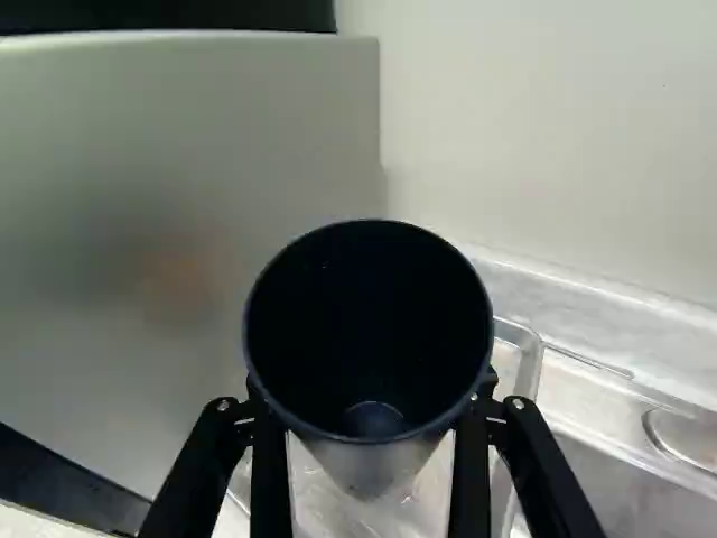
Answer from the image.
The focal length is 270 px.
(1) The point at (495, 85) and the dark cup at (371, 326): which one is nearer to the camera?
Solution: The dark cup at (371, 326).
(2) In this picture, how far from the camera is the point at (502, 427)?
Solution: 11.4 centimetres.
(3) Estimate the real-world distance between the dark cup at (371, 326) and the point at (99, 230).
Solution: 14.4 centimetres.
